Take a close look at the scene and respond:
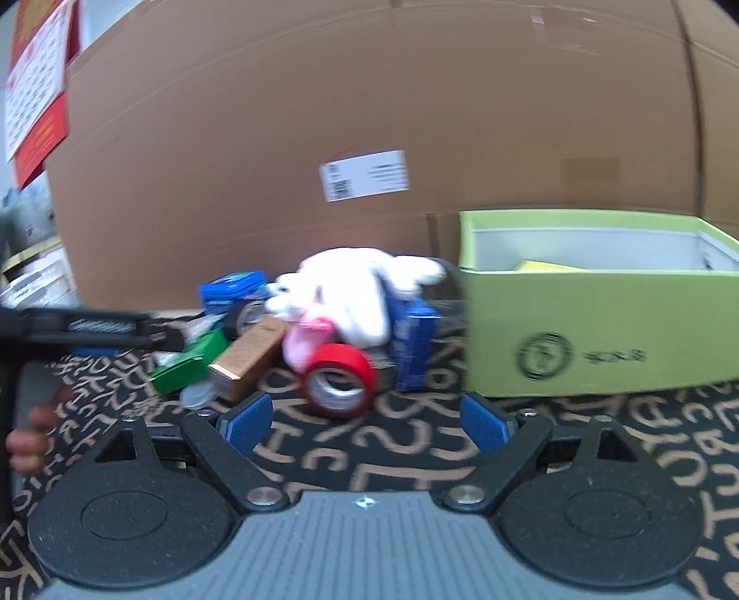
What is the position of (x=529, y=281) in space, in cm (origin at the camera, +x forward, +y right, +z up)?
(16.3, 8.5, 1.6)

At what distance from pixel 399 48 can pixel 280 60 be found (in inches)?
4.68

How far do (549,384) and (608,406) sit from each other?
0.046 metres

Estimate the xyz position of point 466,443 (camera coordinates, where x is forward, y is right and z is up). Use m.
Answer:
(0.178, 0.057, -0.074)

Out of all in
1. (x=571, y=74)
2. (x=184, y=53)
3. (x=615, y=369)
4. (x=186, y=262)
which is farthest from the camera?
(x=186, y=262)

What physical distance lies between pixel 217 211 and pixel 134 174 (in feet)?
0.513

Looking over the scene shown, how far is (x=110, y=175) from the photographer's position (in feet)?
1.206

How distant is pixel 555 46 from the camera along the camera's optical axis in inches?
8.32

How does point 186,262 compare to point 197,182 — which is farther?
point 186,262

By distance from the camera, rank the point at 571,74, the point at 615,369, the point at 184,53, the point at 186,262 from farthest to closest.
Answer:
the point at 186,262 → the point at 184,53 → the point at 571,74 → the point at 615,369

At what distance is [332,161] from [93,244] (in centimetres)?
44.1

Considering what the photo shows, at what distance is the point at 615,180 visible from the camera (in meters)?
0.261

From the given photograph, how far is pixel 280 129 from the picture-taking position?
30.7 centimetres

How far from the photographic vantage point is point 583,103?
233 millimetres

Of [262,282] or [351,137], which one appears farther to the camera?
[262,282]

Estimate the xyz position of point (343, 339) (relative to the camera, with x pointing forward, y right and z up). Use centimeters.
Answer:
(23.9, -1.5, -1.9)

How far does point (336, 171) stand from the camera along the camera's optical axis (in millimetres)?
318

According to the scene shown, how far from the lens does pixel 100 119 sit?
0.328m

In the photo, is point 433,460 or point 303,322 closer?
point 433,460

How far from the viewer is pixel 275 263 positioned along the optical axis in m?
0.380

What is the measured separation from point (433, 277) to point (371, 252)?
0.064m

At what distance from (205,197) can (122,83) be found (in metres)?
0.235

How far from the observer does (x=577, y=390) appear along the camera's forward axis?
184 millimetres
